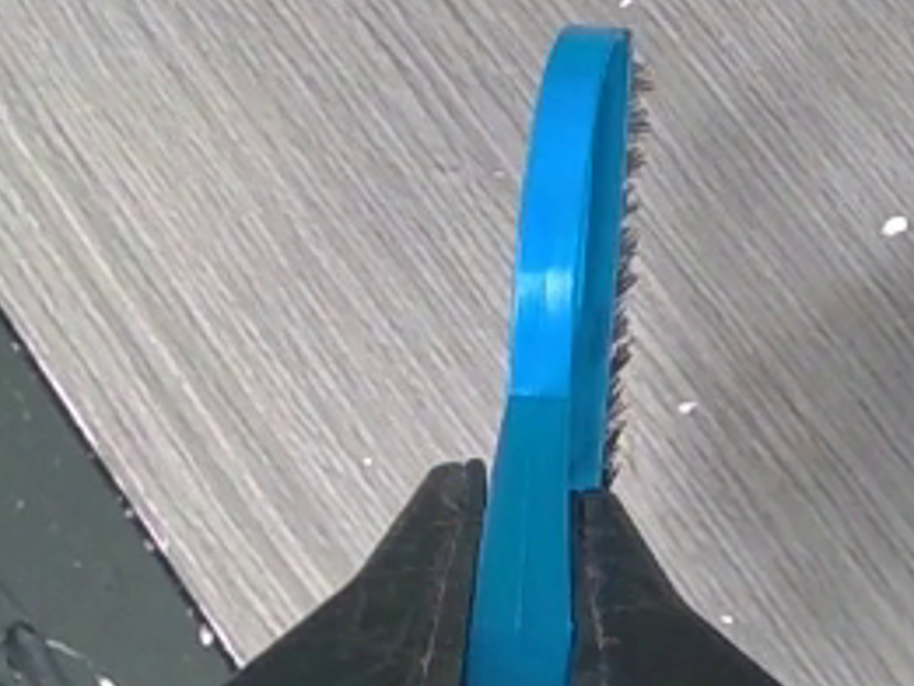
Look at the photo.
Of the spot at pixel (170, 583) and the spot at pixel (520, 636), the spot at pixel (170, 583) is lower.
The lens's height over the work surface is 31.5 cm.
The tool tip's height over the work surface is 16.9 cm.
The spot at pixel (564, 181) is 15.5 cm above the work surface.
